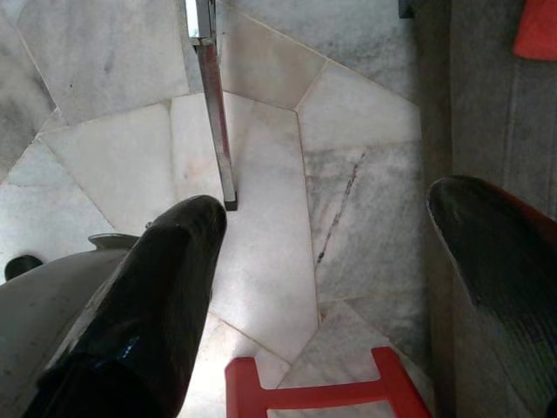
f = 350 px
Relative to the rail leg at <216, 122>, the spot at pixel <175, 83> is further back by 7.0 inches.
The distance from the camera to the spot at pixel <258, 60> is 24.0 inches.
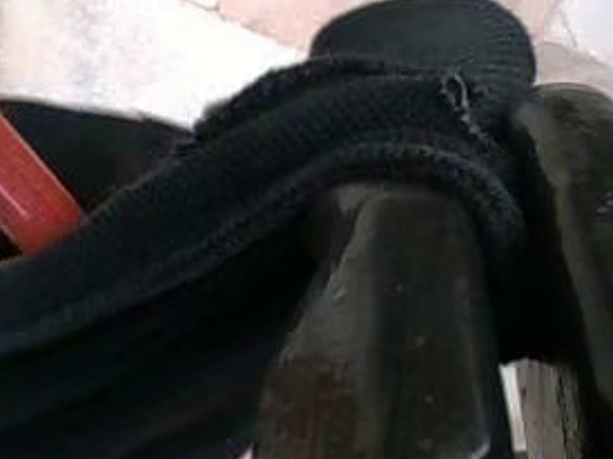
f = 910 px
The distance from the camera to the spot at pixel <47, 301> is 4.7 inches.
